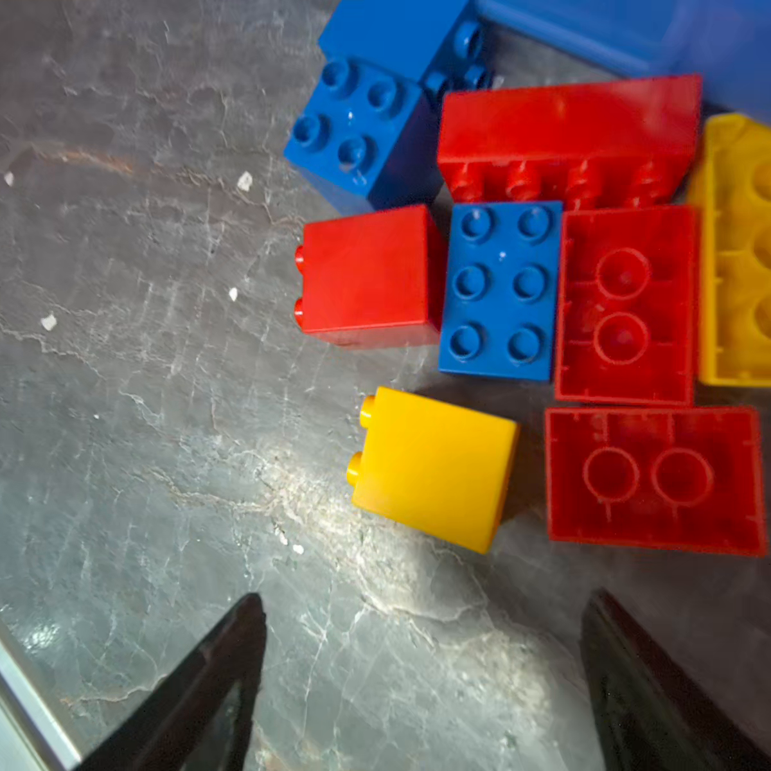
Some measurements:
### How far is the yellow square brick laterally from where the fingertips are in millimeters? Leave out the unit. Count left as positive.
-4

### I'd like to know the vertical offset, gripper frame, from my fingers' line to the yellow square brick. I need it in millimeters. Leave out the unit. Positive means down.
-18

